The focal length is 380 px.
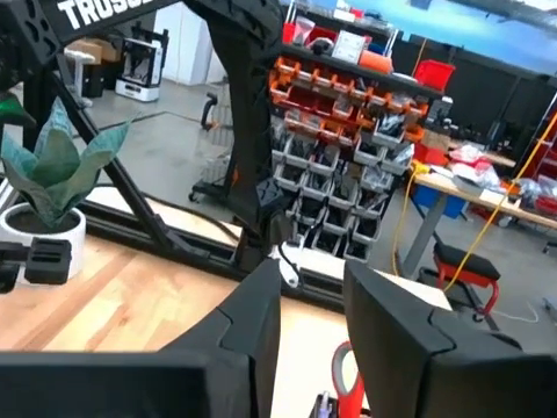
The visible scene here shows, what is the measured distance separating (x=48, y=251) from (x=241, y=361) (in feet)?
1.111

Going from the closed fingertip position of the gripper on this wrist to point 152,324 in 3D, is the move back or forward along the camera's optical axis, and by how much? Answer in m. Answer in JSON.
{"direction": "forward", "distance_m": 0.353}

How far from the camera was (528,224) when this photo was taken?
4554 millimetres

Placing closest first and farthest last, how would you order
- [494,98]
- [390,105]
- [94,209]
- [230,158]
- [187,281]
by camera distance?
[187,281] → [94,209] → [390,105] → [230,158] → [494,98]

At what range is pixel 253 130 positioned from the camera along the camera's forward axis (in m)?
0.468

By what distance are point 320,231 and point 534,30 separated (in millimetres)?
3938

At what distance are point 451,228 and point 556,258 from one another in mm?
1237

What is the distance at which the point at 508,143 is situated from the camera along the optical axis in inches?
164.50

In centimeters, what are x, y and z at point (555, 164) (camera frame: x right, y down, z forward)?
(288.8, -46.7, 389.5)

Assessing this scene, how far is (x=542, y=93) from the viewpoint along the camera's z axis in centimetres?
415.1

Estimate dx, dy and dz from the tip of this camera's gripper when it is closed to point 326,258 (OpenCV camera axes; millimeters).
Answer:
(85, 78, 627)

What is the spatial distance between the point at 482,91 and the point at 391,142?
2.980m

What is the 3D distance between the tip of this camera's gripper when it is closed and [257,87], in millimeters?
366

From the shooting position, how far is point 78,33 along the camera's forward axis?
28.7cm

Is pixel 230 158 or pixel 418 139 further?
pixel 230 158

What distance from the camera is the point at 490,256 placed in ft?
11.291

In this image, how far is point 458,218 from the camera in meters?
4.121

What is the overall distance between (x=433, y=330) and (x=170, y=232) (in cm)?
57.1

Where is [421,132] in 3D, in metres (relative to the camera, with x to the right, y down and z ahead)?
(0.789, -0.419, 2.064)

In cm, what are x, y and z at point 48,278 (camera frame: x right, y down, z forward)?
(-19.9, 6.0, 31.6)

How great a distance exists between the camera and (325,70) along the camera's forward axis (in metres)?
2.034

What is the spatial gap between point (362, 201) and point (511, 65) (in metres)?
3.430

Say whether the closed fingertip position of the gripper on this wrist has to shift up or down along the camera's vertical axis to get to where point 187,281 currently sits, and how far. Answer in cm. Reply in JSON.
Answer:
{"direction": "down", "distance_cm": 9.0}

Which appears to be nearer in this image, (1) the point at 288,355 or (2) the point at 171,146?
(1) the point at 288,355

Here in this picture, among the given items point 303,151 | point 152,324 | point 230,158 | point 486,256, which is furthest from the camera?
point 486,256

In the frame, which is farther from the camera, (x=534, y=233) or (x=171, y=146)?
(x=534, y=233)

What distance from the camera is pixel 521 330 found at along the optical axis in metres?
2.376
